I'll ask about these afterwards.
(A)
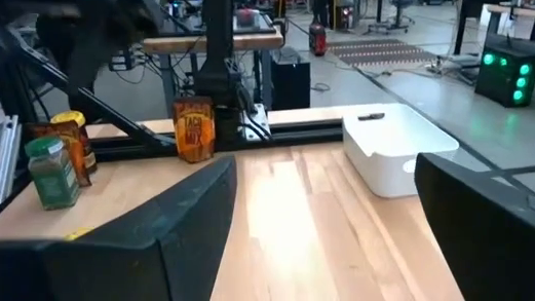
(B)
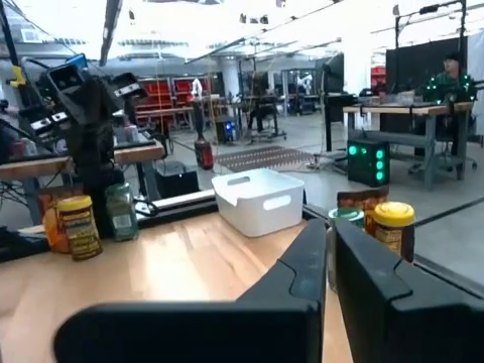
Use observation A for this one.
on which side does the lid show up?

left

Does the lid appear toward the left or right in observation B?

right

